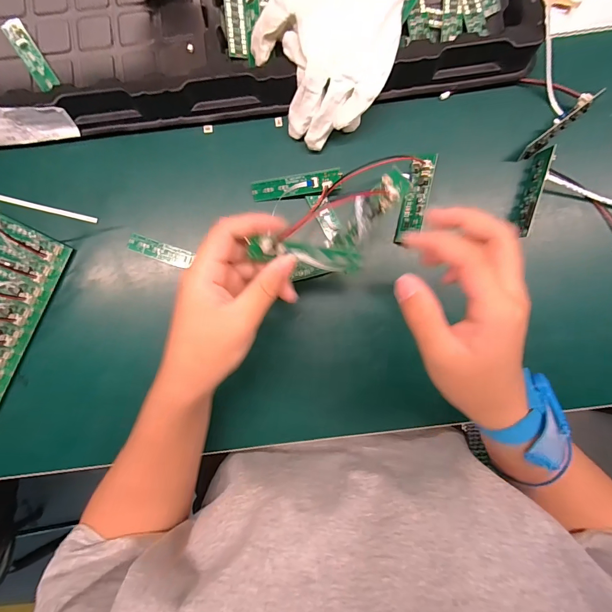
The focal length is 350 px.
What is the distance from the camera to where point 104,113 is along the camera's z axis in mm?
314

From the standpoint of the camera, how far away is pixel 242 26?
12.44 inches

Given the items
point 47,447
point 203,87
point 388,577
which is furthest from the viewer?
point 47,447

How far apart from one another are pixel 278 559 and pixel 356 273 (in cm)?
22.7

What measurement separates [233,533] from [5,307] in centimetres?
29.0

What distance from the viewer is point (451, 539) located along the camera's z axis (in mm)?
213

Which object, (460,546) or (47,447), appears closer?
(460,546)

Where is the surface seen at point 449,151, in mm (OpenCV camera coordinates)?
(141, -152, 338)

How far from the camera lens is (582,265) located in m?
0.328

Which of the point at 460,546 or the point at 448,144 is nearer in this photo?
the point at 460,546

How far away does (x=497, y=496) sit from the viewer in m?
0.235

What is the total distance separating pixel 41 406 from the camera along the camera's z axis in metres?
0.339

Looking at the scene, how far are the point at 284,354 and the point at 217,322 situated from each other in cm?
13.1

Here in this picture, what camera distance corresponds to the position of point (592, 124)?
0.329 m

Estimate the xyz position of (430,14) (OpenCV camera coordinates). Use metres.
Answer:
(0.111, -0.259, 0.307)

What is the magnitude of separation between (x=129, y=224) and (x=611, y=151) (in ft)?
1.533

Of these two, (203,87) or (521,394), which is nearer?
(521,394)

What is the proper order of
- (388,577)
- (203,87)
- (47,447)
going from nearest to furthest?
(388,577) → (203,87) → (47,447)

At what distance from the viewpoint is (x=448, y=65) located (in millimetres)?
303

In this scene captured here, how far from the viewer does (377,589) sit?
0.658 ft

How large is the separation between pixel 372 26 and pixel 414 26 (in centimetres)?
5.1

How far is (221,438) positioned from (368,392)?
14.4 cm

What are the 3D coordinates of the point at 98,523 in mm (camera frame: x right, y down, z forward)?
(-159, 167, 265)
